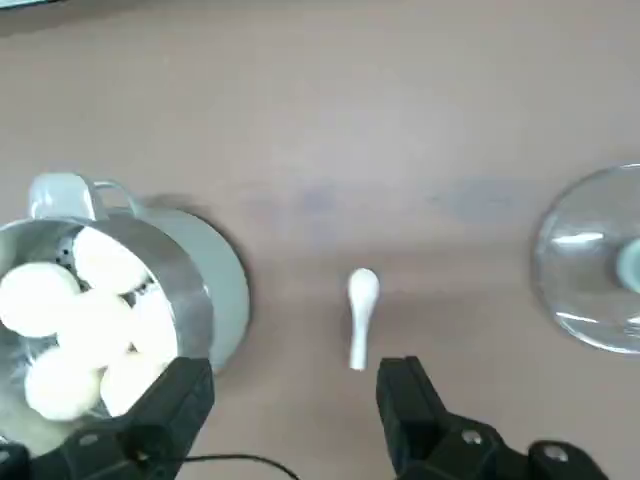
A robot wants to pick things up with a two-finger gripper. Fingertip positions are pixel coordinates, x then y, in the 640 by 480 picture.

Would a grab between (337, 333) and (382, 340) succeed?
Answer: Yes

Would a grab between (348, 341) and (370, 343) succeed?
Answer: Yes

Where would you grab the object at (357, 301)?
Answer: [[346, 316], [380, 318]]

